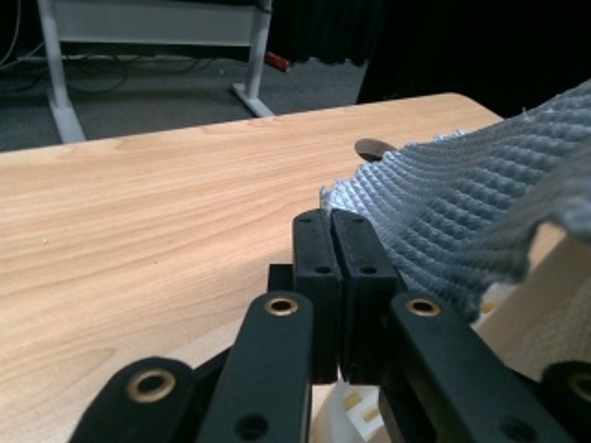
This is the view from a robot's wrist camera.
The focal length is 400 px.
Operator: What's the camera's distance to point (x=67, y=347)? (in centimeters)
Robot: 18.3cm
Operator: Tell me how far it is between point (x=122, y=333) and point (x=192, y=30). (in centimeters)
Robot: 149.3cm
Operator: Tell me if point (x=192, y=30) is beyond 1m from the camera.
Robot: Yep
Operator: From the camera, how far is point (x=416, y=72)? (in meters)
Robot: 1.335m
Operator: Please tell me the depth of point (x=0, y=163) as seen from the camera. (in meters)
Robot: 0.259m
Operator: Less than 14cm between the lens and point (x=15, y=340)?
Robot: Nope
